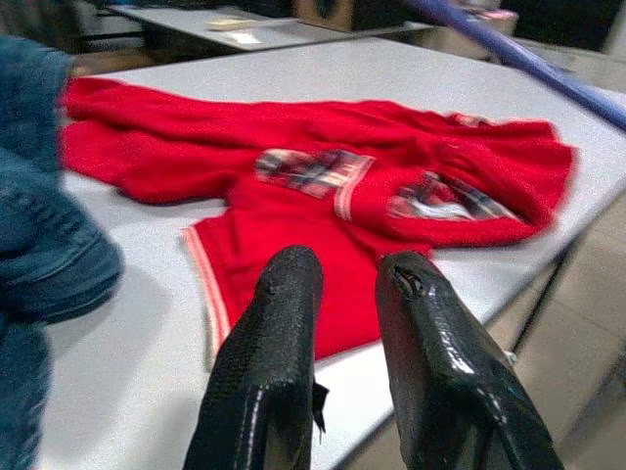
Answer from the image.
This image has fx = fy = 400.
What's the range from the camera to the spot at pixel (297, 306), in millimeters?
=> 69 mm
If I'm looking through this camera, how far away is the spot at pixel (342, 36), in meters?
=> 1.020 m
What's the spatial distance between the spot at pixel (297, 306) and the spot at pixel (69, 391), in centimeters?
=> 19.6 cm
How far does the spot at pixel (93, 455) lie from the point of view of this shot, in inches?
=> 7.0 in
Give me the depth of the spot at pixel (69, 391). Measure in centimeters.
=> 20.3 cm
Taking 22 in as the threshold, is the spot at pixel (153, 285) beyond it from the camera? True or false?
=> false
